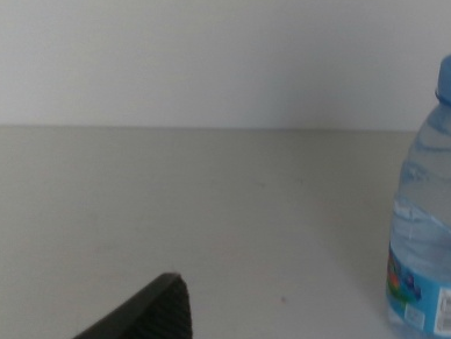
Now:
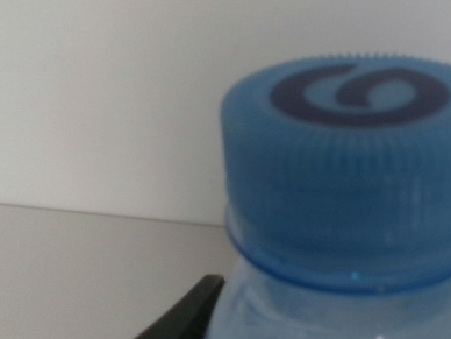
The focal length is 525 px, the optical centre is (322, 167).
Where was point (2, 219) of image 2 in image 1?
out of view
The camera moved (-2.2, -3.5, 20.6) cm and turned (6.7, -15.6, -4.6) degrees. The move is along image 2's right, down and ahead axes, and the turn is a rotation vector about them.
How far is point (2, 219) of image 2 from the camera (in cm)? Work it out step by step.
In image 1: out of view, so can't triangulate
Depth ~ 38.5 cm
